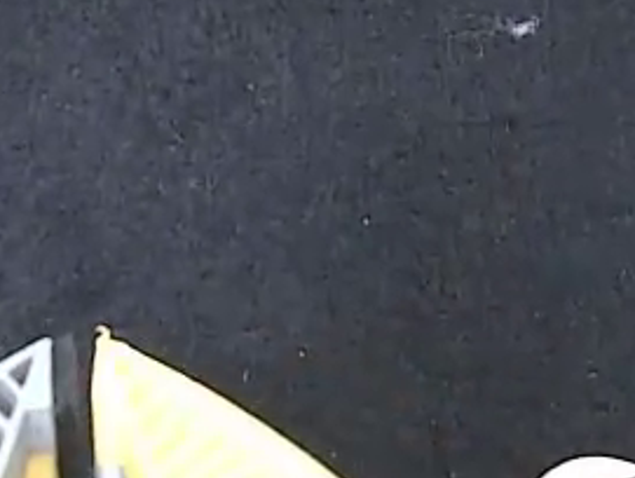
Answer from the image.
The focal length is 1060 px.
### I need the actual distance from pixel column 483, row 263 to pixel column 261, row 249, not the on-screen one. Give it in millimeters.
46 mm

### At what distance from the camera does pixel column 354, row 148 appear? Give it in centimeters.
22.0 cm

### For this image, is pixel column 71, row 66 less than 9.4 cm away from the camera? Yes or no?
no

